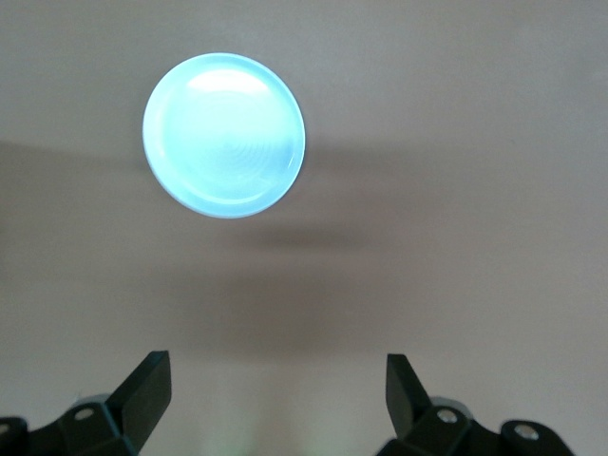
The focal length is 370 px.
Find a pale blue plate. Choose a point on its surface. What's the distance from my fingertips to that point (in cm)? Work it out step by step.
Where the fingertips would meet: pixel (282, 363), depth ≈ 16.4 cm
Pale blue plate: pixel (224, 123), depth ≈ 43.3 cm
Forward = object depth - fingertip depth = 43.3 - 16.4 = 26.9 cm
Right of the fingertips ≈ -8.6 cm
Down from the fingertips ≈ -18.4 cm
Total distance = √(forward² + right² + down²) = √(26.9² + (-8.6)² + (-18.4)²) = 33.7 cm
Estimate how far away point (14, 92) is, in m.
0.415
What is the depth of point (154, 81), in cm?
41.7
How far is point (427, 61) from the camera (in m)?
0.418
